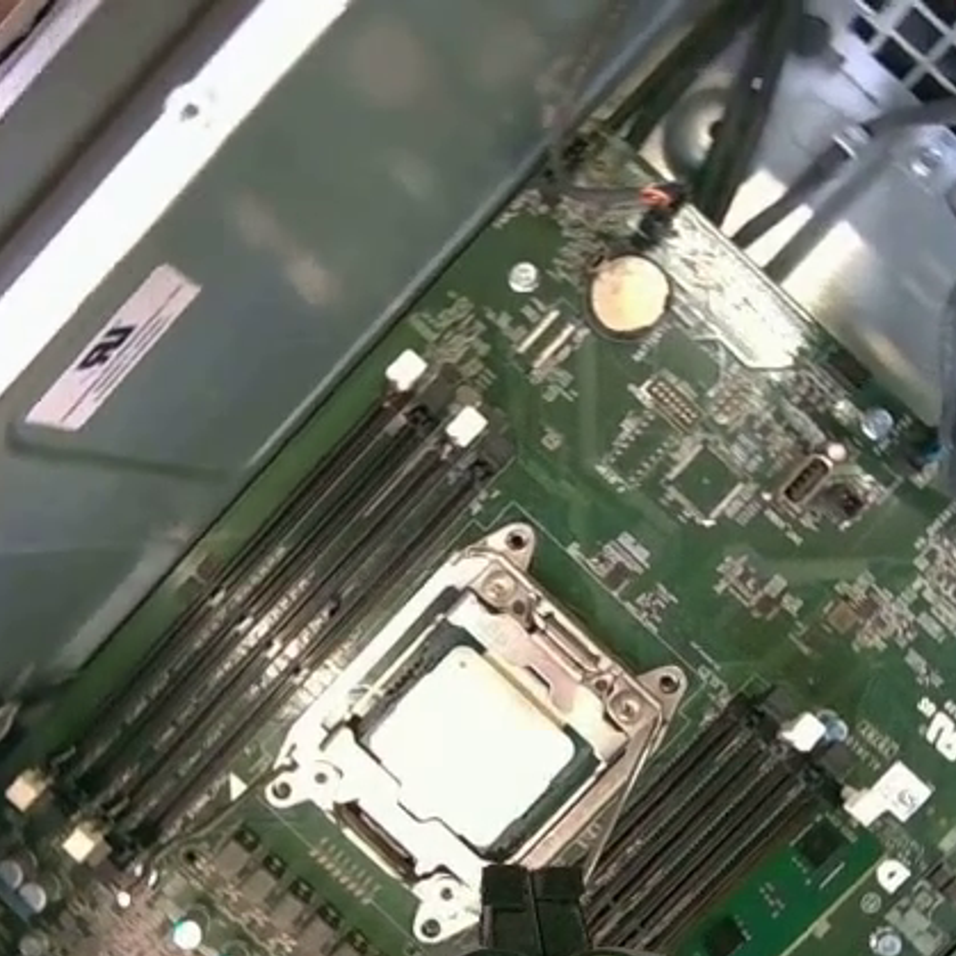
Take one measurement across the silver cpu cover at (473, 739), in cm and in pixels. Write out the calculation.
Actual size ≈ 8.3 cm
Edge pixels: (366, 852), (580, 628)
Size in pixels = sqrt((580 - 366)^2 + (852 - 628)^2) = 310 px
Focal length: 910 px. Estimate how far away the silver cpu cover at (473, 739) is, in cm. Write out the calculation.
Distance from the camera = focal length * actual size / size in pixels = 910 * 8.3 / 310 = 24.4 cm
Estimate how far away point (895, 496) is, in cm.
24.0
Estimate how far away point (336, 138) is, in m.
0.140
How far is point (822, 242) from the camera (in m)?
0.251
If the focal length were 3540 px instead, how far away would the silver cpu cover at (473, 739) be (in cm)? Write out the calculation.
Distance from the camera = focal length * actual size / size in pixels = 3540 * 8.3 / 310 = 94.8 cm
